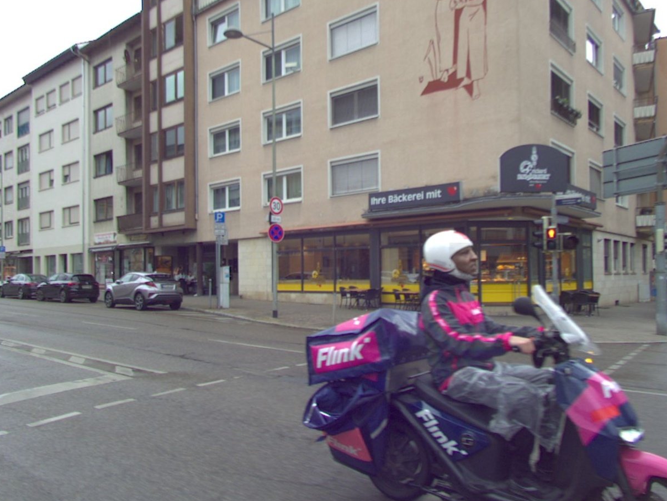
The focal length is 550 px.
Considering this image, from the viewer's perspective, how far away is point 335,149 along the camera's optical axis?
22745 millimetres

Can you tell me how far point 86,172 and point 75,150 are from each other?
2.41 meters

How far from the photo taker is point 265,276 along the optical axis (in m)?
25.3

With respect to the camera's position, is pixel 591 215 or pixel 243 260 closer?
pixel 591 215

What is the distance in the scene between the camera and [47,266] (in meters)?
40.7

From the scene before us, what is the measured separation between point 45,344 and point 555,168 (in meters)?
14.4

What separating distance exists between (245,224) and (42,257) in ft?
76.0

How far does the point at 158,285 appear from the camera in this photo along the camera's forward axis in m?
21.4

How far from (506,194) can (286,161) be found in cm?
1104

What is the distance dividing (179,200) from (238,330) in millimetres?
17180

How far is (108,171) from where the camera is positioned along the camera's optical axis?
118 feet

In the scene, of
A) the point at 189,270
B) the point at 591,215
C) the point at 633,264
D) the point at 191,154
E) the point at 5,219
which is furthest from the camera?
the point at 5,219

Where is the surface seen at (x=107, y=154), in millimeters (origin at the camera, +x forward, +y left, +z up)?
(35076, 14644, 6075)

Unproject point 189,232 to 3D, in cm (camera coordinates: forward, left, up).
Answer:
(2910, 777, 93)

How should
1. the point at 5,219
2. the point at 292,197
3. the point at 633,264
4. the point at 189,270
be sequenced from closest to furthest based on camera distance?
the point at 292,197 < the point at 633,264 < the point at 189,270 < the point at 5,219

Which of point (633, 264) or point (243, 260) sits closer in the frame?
point (243, 260)

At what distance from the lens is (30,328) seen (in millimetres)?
13615

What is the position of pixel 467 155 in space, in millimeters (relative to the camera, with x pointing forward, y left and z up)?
(19048, -4511, 3138)

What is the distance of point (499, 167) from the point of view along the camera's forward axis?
16.7 m

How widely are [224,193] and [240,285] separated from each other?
16.0 feet

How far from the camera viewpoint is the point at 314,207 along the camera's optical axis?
23356 mm

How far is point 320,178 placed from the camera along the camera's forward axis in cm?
2323

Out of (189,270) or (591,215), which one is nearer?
(591,215)
